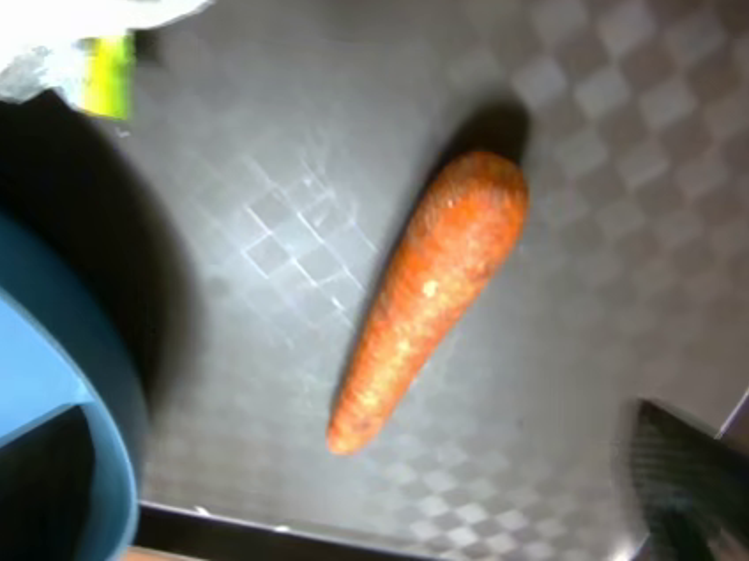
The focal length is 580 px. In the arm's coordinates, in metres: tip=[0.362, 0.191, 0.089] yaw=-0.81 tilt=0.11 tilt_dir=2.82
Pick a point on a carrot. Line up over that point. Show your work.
Carrot: at (469, 217)
Where the gripper would land: (379, 208)
Offset right in the picture ≈ 0.024 m
Offset up in the picture ≈ 0.011 m
Picture right, in the arm's axes = (cos(yaw), sin(yaw)) = (cos(-0.81), sin(-0.81)) = (0.689, -0.724)
Picture up, in the arm's axes = (-sin(yaw), cos(yaw)) = (0.724, 0.689)
Move = offset right × picture right + offset up × picture up = 0.024 × (0.689, -0.724) + 0.011 × (0.724, 0.689) = (0.024, -0.010) m
Goal = tip + move = (0.362, 0.191) + (0.024, -0.010) = (0.386, 0.181) m
Distance to move = √(0.024² + (-0.010)²) = 0.026 m
Lined up before moving (within 0.02 m)? 0.026 ≥ 0.02, so no
